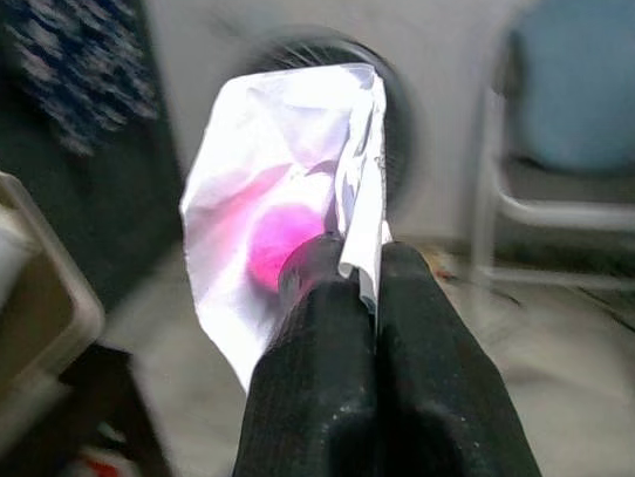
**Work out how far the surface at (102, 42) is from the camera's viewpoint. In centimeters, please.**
~112.8cm

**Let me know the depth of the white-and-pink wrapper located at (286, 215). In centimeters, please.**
~11.6cm

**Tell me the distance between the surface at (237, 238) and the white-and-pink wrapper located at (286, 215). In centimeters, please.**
~1.3cm

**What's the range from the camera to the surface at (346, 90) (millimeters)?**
~118mm

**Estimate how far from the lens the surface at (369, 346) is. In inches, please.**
~2.5in

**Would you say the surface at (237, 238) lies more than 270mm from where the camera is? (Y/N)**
N

